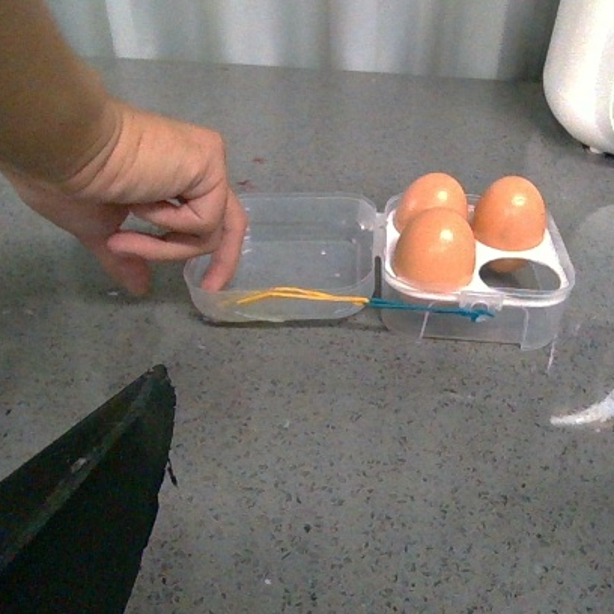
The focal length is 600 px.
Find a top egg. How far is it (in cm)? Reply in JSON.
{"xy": [437, 188], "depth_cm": 34.0}
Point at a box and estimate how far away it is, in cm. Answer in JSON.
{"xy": [310, 241], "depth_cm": 40.2}
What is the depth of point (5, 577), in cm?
5.9
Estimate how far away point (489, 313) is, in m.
0.297
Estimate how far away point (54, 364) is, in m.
0.292
